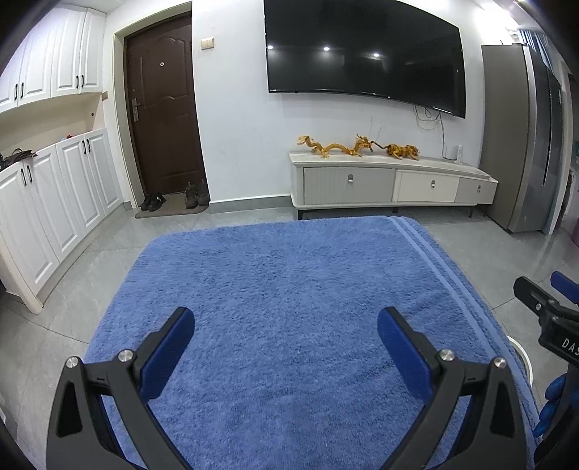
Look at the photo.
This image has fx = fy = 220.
**Depth to point 153,89, please.**
Approximately 1471 mm.

**distance from camera to point 471,194?**
Approximately 1285 mm.

**Give me the depth of point 314,83.**
Approximately 1080 mm.

**Please tell me the depth of point 443,218 as seen from the camera.**
Approximately 1395 mm.

**From the camera's point of view, which is nearer: point 313,62 or point 395,396?**
Point 395,396.

**Compute the depth of point 232,415 in camera coordinates.**
Approximately 157 mm.

**Distance, point 153,89 to point 395,396?**
Approximately 2516 mm.

